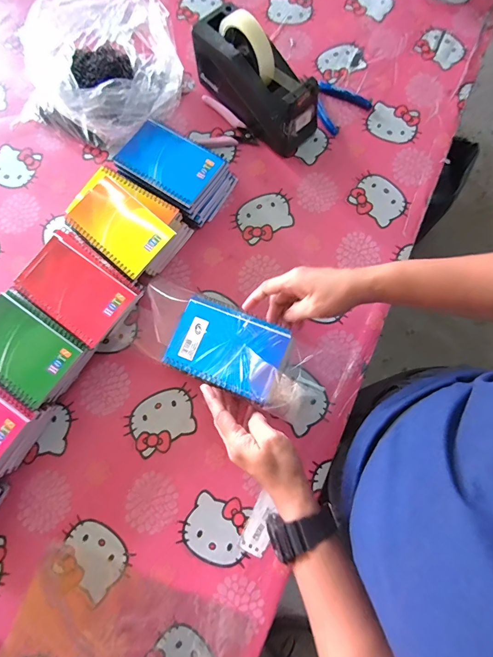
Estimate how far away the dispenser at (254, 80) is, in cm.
51.0
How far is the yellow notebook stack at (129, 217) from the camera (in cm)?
48.3
